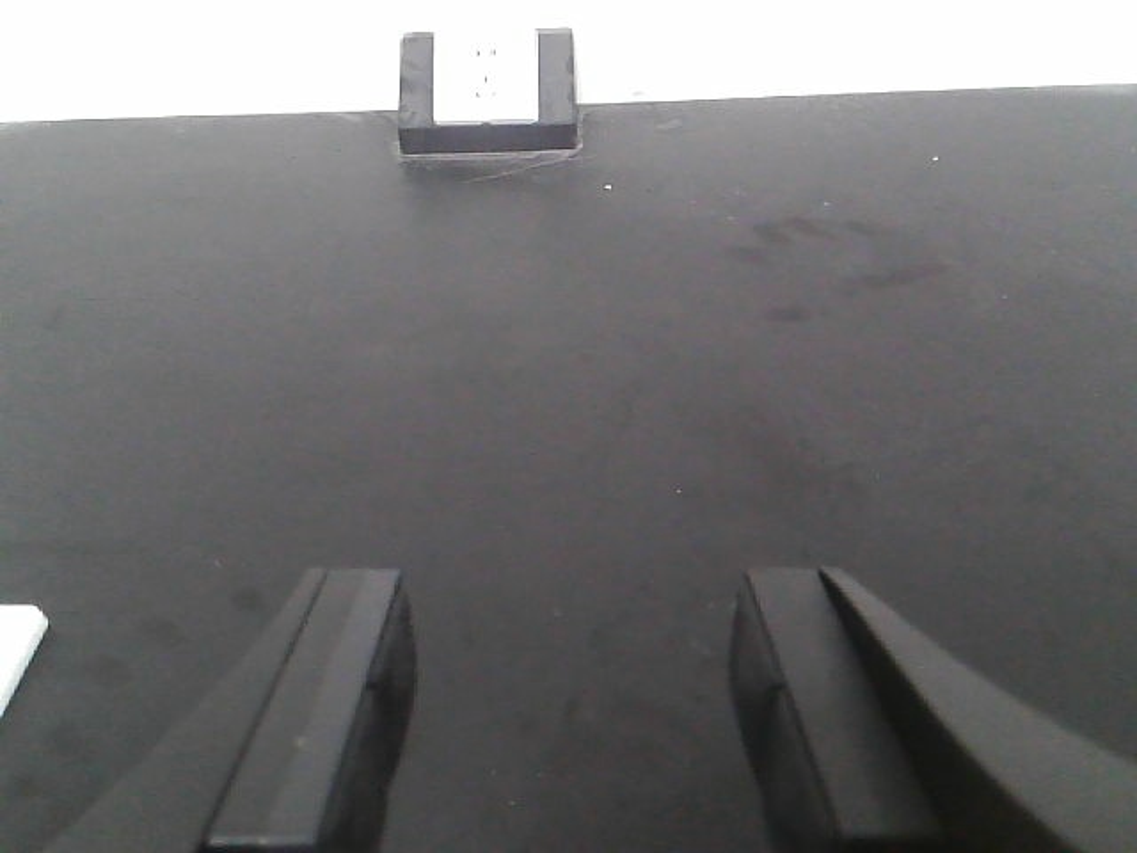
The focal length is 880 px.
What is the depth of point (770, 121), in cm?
74.8
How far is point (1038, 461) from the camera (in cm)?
44.9
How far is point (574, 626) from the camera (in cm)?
38.5
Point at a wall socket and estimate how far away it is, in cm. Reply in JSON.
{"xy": [487, 71], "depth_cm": 72.0}
